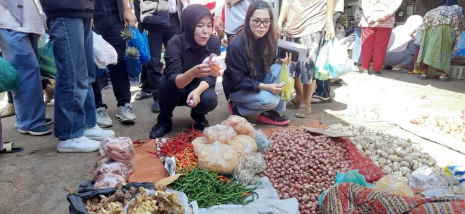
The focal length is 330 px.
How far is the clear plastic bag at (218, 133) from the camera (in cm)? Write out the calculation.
Edges: (202, 134), (237, 134)
Real span ≈ 29.1 cm
Span in pixels = 237 - 202 = 35 px
Depth = focal length * real span / span in pixels = 330 * 29.1 / 35 = 274.4 cm
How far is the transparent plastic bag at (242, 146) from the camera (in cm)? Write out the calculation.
Edges: (228, 144), (256, 144)
Real span ≈ 23.5 cm
Span in pixels = 256 - 228 = 28 px
Depth = focal length * real span / span in pixels = 330 * 23.5 / 28 = 277.0 cm
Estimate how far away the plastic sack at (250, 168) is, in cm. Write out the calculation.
Edges: (250, 153), (250, 184)
Real span ≈ 23.2 cm
Span in pixels = 184 - 153 = 31 px
Depth = focal length * real span / span in pixels = 330 * 23.2 / 31 = 247.0 cm
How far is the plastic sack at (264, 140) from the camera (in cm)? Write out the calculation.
Edges: (258, 129), (265, 149)
Real span ≈ 18.9 cm
Span in pixels = sqrt((265 - 258)^2 + (149 - 129)^2) = 21 px
Depth = focal length * real span / span in pixels = 330 * 18.9 / 21 = 297.0 cm
